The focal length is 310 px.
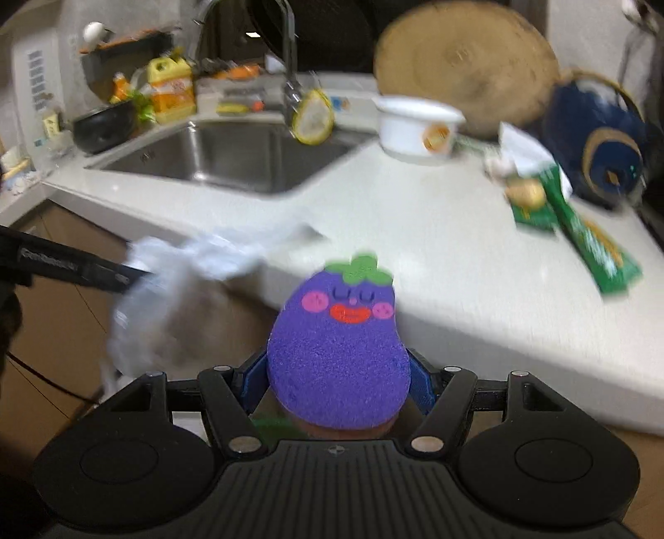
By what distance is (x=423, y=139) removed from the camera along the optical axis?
411 millimetres

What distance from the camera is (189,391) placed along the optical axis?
3.14 inches

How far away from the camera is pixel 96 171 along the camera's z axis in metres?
0.503

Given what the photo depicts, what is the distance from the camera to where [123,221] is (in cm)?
34.9

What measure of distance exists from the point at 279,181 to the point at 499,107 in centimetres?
53.9

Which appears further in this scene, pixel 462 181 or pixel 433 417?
pixel 462 181

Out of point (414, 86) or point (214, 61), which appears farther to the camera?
point (214, 61)

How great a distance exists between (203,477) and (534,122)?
671 millimetres

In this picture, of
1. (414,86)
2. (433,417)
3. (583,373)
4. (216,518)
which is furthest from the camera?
(414,86)

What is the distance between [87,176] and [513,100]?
893mm

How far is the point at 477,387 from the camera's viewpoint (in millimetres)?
84

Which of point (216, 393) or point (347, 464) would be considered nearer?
point (347, 464)

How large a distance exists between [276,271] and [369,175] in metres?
0.216

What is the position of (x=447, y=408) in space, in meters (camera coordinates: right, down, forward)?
(0.028, 0.033, 0.069)

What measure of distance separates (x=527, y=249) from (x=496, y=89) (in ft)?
1.335

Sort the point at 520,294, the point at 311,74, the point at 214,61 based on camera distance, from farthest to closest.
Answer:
the point at 214,61 → the point at 311,74 → the point at 520,294

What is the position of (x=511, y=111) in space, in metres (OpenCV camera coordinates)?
(0.340, -0.324, 0.467)

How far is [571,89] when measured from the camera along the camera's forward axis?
0.309 meters

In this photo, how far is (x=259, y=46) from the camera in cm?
78.5

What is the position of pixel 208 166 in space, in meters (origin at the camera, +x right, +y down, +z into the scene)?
(-0.399, -0.352, 0.866)

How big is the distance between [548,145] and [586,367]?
408 mm

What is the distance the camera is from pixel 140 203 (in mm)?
349

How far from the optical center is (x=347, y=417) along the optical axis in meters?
0.101
